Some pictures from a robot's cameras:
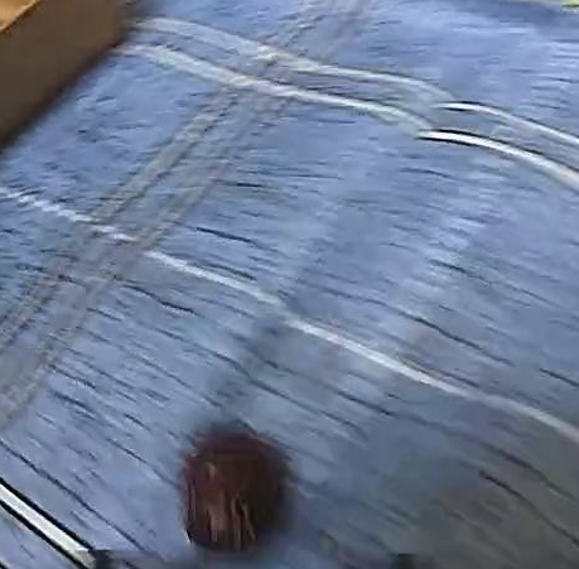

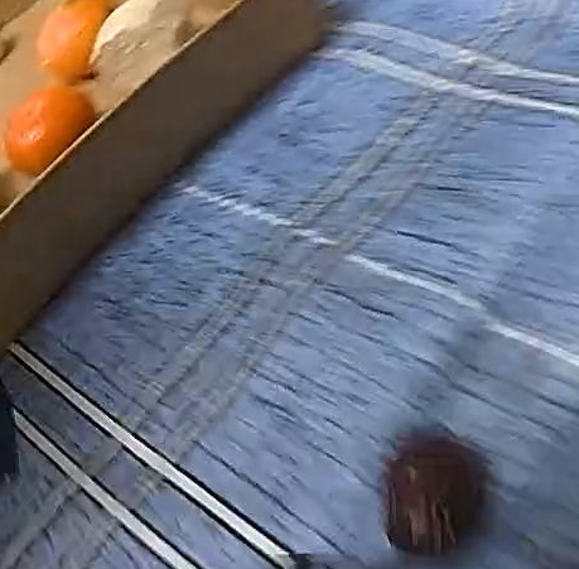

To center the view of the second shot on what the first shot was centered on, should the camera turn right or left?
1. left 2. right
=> 2. right
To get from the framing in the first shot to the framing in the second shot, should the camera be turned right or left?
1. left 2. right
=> 1. left
